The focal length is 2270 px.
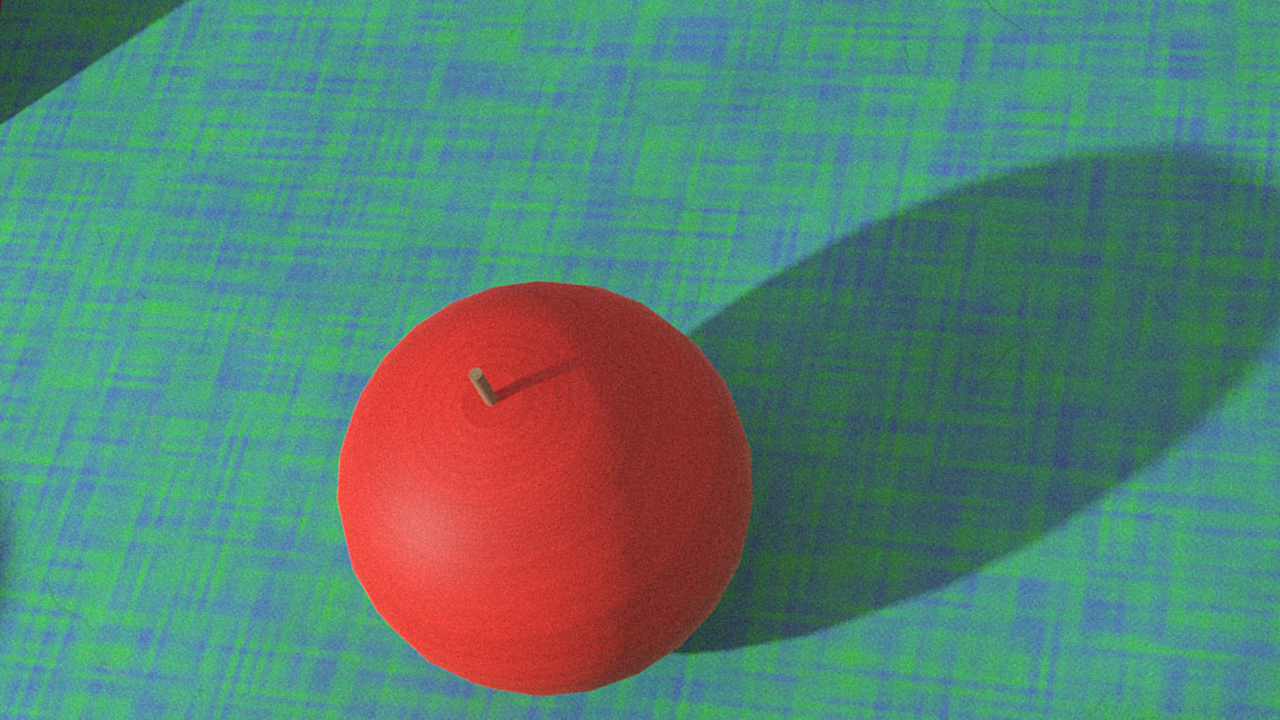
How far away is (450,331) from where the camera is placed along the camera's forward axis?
0.432 meters

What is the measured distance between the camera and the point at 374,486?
16.68 inches

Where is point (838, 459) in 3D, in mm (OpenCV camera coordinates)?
(42, 21, 479)

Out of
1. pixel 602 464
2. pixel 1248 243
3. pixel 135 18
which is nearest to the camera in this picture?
pixel 602 464

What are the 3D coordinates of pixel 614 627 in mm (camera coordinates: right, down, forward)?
(-5, 49, 420)

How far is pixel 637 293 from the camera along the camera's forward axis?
0.511 meters

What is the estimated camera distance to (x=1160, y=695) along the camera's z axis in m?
0.439

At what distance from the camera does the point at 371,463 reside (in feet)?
1.395

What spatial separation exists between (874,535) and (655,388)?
73 mm

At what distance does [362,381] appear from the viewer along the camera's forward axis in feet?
1.695

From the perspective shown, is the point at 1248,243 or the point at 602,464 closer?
the point at 602,464

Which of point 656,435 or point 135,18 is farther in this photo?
point 135,18

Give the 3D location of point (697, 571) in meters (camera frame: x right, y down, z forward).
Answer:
(0.011, 0.040, 0.425)

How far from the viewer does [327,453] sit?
1.672 feet

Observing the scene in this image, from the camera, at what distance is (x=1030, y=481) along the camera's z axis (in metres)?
0.467

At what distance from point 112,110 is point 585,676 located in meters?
0.225

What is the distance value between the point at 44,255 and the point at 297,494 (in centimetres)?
10.2

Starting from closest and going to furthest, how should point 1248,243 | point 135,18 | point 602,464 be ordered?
1. point 602,464
2. point 1248,243
3. point 135,18

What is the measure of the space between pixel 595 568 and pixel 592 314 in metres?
0.050

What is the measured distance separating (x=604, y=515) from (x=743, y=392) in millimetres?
89

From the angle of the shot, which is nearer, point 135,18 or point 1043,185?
point 1043,185

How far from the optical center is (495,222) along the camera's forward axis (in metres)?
0.529
